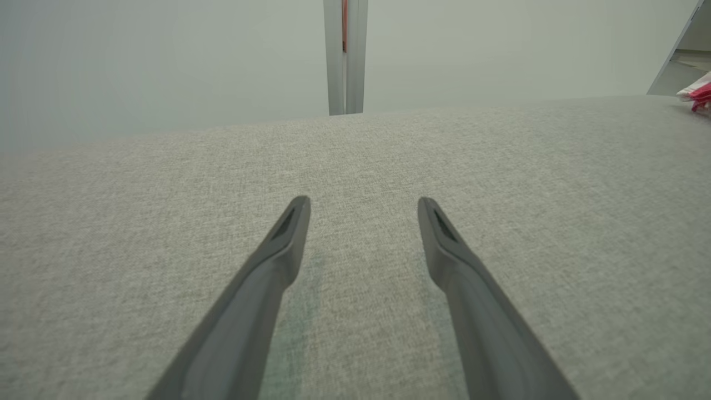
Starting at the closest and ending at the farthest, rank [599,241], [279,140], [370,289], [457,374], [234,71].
[457,374], [370,289], [599,241], [279,140], [234,71]

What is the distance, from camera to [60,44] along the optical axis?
15.13 inches

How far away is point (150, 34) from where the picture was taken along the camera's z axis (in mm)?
414

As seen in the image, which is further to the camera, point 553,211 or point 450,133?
point 450,133

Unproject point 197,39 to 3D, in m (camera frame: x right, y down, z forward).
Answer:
(-0.261, -0.252, 0.436)

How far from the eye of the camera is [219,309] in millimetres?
62

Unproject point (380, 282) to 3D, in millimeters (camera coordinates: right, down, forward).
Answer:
(10, 37, 109)

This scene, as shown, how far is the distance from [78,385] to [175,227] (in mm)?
69

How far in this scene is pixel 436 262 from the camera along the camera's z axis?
0.081 metres

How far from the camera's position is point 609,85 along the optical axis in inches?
29.42

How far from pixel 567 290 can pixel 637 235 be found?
65 millimetres

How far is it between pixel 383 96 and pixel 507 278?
534 millimetres

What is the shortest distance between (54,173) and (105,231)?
0.328 feet

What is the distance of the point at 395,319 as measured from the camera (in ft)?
0.318

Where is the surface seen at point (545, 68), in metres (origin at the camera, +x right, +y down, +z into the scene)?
(0.467, -0.304, 0.654)

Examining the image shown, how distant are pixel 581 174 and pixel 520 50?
582 mm

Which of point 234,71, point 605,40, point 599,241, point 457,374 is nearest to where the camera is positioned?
point 457,374

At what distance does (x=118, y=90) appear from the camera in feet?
1.458

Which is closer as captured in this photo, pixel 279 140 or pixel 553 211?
pixel 553 211

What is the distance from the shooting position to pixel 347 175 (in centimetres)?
16.9

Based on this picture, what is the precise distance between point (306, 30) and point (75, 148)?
1.282 ft

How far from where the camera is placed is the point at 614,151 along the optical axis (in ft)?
0.666

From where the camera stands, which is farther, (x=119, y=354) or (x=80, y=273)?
(x=80, y=273)
